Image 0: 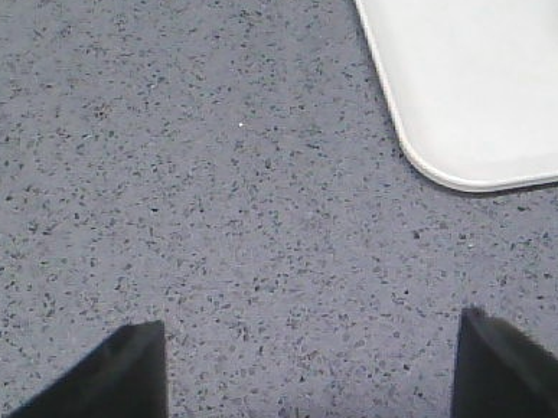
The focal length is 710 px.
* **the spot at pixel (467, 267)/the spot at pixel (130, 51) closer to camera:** the spot at pixel (467, 267)
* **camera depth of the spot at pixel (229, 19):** 38 cm
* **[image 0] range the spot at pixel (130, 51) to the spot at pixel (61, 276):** 13 cm
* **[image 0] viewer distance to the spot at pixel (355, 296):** 29 cm
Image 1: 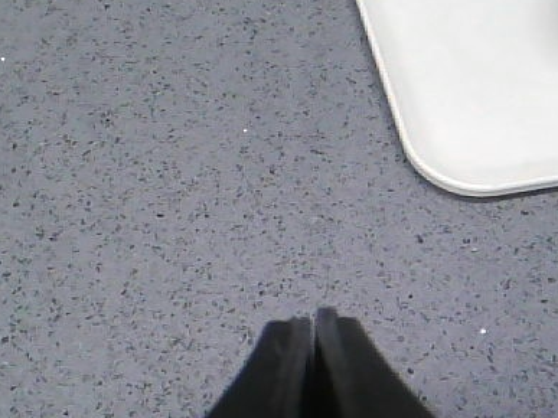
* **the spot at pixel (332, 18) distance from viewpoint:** 38 cm
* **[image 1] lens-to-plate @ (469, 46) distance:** 37 cm
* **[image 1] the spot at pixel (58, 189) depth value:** 33 cm
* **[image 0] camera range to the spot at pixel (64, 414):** 9 cm
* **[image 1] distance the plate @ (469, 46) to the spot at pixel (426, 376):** 18 cm
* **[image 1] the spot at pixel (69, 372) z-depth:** 28 cm
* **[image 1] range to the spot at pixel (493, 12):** 38 cm
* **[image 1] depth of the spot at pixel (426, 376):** 27 cm
